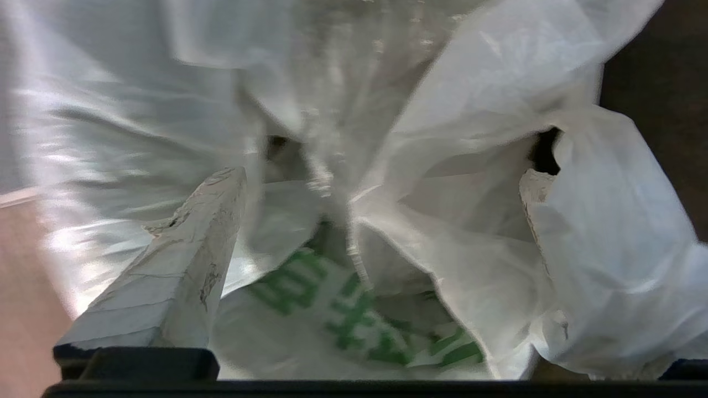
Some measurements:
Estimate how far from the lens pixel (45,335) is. The distance between the lens and pixel (45,335) is 0.599 m.
